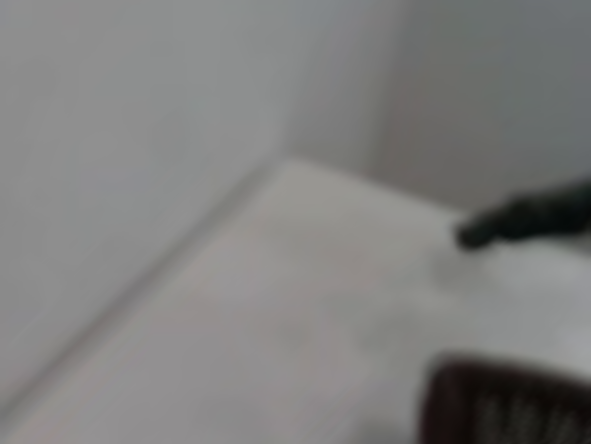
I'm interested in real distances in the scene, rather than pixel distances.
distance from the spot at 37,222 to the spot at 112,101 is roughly 10 cm
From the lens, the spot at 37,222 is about 47 cm away.
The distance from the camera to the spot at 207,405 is 53 cm.
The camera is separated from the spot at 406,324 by 63 cm.
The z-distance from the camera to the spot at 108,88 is 49 cm.
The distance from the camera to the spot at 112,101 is 50 cm.
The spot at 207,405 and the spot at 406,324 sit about 21 cm from each other.
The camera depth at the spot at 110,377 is 54 cm.
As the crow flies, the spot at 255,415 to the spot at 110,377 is 12 cm.
